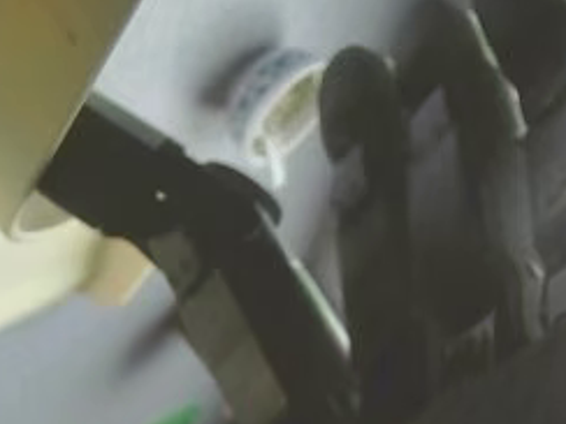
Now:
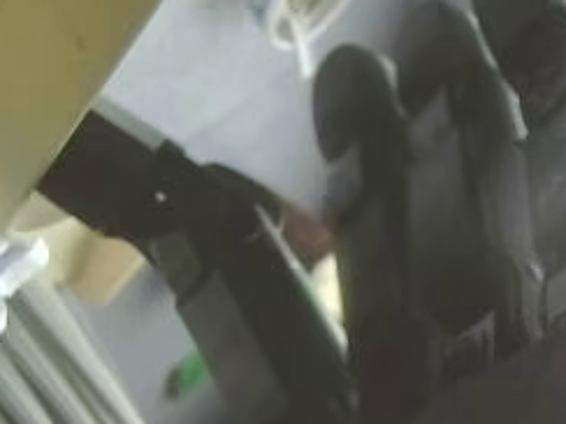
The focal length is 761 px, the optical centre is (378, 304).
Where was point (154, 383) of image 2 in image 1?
out of view
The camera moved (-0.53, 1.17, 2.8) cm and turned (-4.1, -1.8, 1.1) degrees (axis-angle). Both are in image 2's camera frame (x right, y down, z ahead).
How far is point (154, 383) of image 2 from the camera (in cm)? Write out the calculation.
Same point in image 1: out of view, so can't triangulate
Estimated depth ≈ 45.7 cm
